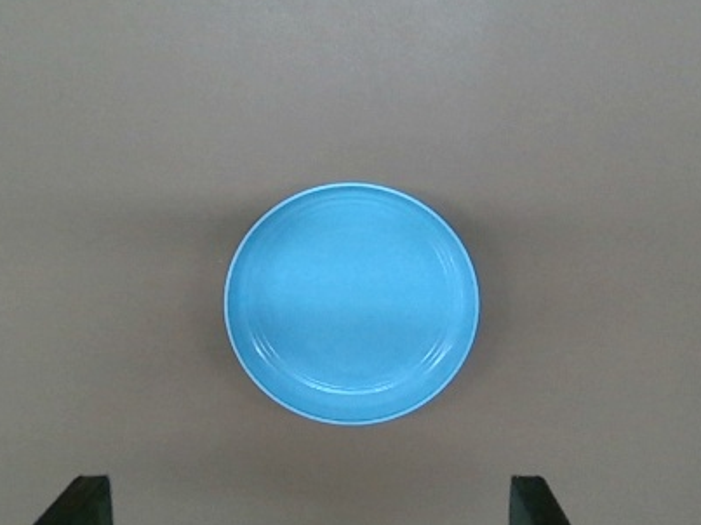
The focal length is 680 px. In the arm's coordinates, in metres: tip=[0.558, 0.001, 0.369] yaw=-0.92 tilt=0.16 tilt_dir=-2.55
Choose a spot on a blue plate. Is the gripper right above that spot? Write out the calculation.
Blue plate: pixel (352, 284)
Going straight down, the gripper lands at: (345, 198)
Gap right in the picture ≈ 0.004 m
Gap up in the picture ≈ -0.070 m
Picture right, in the arm's axes = (cos(yaw), sin(yaw)) = (cos(-0.92), sin(-0.92)) = (0.606, -0.796)
Picture up, in the arm's axes = (-sin(yaw), cos(yaw)) = (0.796, 0.606)
Move = gap right × picture right + gap up × picture up = 0.004 × (0.606, -0.796) + (-0.070) × (0.796, 0.606) = (-0.053, -0.046) m
Goal = tip + move = (0.558, 0.001) + (-0.053, -0.046) = (0.505, -0.045) m
Distance to move = √((-0.053)² + (-0.046)²) = 0.070 m
Lined up (within 0.02 m)? 0.070 ≥ 0.02, so no
